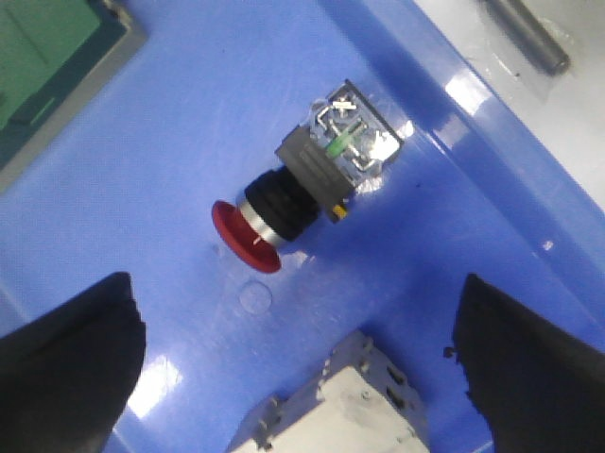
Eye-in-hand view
Find the difference in distance from the camera, the spot at pixel (x=112, y=176) versus the spot at pixel (x=122, y=358).
(A) 0.044 meters
(B) 0.141 meters
(C) 0.078 meters
B

Range to the spot at pixel (x=512, y=377)?
(A) 0.841 meters
(B) 0.387 meters
(C) 0.082 meters
(D) 0.178 meters
C

Please determine whether the spot at pixel (x=439, y=137) is closer to the camera than the spot at pixel (x=122, y=64).
(A) No
(B) Yes
B

Is the spot at pixel (x=208, y=229) more distant from the camera than 0.3 meters?
(A) Yes
(B) No
B

please estimate depth for the spot at pixel (x=338, y=132)
(A) 0.176 meters
(B) 0.101 meters
A

